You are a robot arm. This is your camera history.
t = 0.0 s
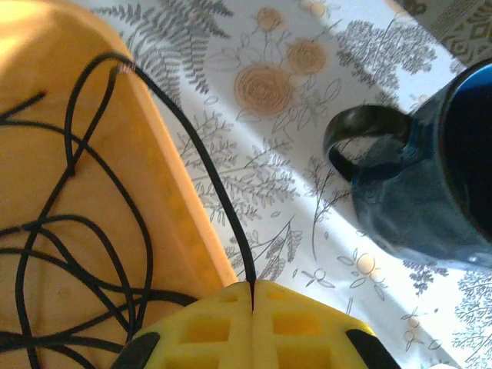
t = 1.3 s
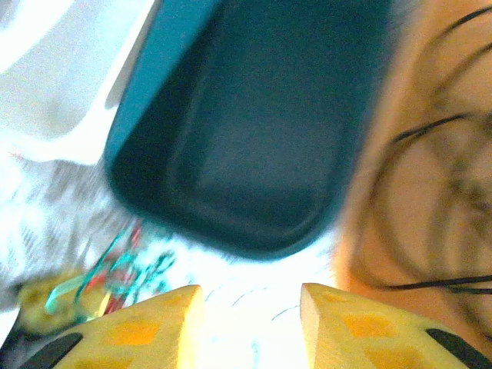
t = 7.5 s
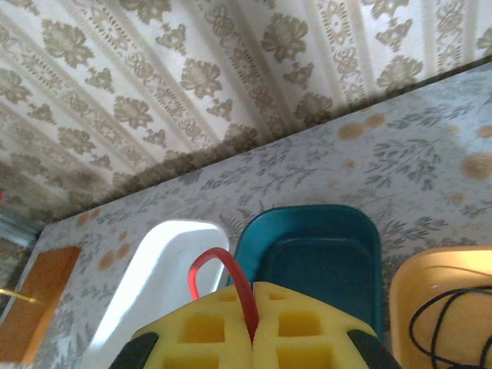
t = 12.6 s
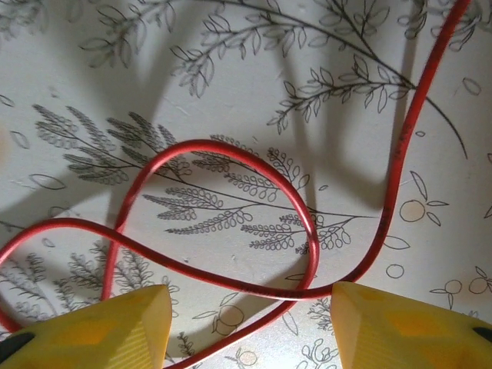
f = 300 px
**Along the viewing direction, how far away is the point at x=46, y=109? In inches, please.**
I'd say 4 inches.

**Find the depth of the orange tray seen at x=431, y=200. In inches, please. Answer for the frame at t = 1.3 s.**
Estimated at 8 inches.

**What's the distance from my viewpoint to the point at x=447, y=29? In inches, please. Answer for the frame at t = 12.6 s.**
Roughly 3 inches.

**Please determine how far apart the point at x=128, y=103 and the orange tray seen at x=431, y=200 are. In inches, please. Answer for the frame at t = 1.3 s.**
Around 9 inches.

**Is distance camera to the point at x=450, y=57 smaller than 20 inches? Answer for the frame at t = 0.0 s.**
yes

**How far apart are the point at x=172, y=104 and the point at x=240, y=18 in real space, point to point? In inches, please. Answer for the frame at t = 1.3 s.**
I'd say 4 inches.

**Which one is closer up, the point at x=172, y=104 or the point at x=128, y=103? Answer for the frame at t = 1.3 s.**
Going with the point at x=128, y=103.

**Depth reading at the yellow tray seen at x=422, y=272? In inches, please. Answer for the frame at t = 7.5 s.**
Somewhere near 11 inches.

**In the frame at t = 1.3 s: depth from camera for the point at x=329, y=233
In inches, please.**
About 8 inches from the camera.

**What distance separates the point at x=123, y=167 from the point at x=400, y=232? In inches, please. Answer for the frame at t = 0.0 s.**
About 6 inches.

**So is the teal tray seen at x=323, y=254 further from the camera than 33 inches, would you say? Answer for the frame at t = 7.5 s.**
no

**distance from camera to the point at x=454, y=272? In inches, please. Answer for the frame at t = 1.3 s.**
About 7 inches.

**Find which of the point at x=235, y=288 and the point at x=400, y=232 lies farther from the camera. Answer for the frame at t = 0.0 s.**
The point at x=400, y=232 is deeper.

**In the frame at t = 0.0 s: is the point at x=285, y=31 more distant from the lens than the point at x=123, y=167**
yes

